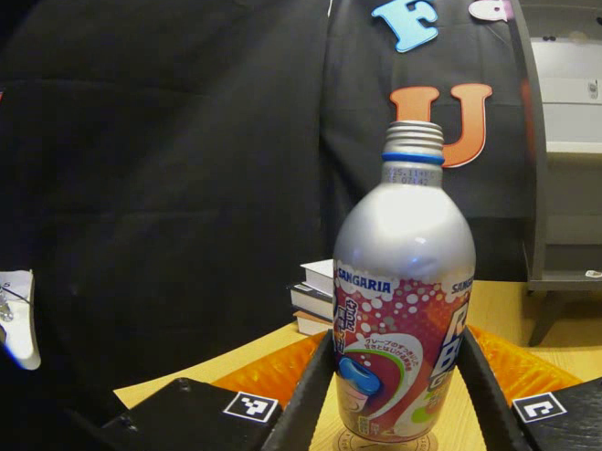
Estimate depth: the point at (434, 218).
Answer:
3.6 inches.
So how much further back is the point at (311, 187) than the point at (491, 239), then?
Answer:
10.1 inches.
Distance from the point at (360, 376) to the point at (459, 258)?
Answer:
2.7 inches.
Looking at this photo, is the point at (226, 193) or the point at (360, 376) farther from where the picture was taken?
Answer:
The point at (226, 193).
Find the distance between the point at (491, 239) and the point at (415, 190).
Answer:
26.0 inches.
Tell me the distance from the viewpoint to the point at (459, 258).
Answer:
3.4 inches.
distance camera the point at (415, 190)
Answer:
3.8 inches.
